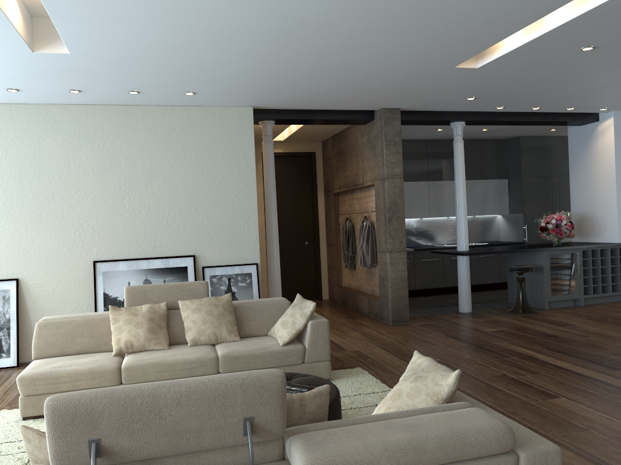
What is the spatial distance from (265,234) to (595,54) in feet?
20.1

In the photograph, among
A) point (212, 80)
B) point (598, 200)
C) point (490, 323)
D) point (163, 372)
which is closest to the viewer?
point (163, 372)

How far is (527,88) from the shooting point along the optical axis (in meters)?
6.57

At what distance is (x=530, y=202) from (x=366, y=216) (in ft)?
13.9

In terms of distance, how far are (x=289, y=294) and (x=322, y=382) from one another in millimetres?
6393

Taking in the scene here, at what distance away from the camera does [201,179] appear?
6717 mm

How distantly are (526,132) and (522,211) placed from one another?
5.09 ft

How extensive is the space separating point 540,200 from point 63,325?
9.06m

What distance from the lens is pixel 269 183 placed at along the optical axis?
7366 mm

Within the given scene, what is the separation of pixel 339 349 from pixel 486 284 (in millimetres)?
5224

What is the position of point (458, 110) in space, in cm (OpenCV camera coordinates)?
(214, -176, 776)

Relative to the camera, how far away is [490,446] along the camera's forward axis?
1.91 metres

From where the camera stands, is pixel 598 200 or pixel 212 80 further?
pixel 598 200

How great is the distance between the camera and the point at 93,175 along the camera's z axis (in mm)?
6389

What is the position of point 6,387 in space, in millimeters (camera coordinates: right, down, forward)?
(-2957, 1513, 5229)

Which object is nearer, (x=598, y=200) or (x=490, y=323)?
(x=490, y=323)

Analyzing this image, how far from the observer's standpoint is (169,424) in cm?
179

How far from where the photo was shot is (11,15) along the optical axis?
385cm

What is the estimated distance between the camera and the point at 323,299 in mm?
10199

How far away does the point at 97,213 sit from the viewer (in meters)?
6.40

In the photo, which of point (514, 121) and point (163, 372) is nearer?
point (163, 372)

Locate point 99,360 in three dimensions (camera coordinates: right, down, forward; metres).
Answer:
(-1.77, 1.08, 4.52)

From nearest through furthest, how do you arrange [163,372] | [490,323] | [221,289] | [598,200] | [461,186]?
[163,372], [221,289], [490,323], [461,186], [598,200]
